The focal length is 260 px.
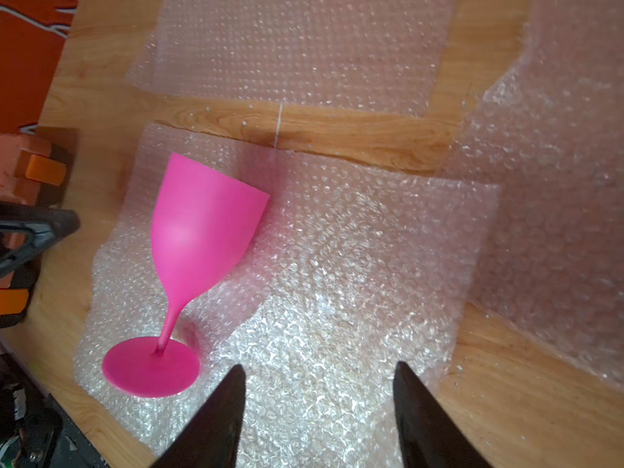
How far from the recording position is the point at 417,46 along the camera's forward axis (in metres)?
0.212

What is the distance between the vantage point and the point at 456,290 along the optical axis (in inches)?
6.91

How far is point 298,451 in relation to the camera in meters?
0.207

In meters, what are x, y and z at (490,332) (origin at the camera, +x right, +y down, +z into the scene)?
(0.115, 0.059, 0.165)

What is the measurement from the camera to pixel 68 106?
1.583ft

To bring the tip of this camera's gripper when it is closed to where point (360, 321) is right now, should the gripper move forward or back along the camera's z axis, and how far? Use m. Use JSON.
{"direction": "forward", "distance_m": 0.105}

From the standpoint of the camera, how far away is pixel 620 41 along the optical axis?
15.4 cm

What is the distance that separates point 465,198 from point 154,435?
35.2 centimetres

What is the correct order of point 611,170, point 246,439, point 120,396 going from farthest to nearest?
point 120,396 > point 246,439 > point 611,170

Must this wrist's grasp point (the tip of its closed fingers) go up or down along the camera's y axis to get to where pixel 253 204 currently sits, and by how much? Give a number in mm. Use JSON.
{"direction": "up", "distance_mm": 72}

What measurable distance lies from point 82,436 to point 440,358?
1.334 feet

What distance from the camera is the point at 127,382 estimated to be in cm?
20.0

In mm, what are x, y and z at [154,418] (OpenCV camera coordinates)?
(-159, 175, 276)

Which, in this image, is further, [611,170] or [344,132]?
[344,132]

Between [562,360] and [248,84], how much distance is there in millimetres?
342

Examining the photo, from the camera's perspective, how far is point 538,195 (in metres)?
0.162

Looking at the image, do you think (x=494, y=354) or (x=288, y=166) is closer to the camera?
(x=494, y=354)

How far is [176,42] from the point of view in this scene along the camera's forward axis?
0.363 metres

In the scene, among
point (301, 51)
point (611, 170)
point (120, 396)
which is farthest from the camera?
point (120, 396)

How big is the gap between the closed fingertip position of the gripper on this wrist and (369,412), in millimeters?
122

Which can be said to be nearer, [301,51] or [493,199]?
[493,199]

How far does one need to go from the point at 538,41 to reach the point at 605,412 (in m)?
0.219

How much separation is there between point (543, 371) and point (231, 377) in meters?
0.179

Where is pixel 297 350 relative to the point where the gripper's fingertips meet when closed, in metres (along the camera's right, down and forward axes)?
(-0.016, 0.040, 0.124)

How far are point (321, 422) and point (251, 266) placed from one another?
5.25 inches

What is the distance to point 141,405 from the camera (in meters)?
0.286

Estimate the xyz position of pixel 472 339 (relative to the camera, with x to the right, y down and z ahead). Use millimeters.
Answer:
(106, 64, 168)
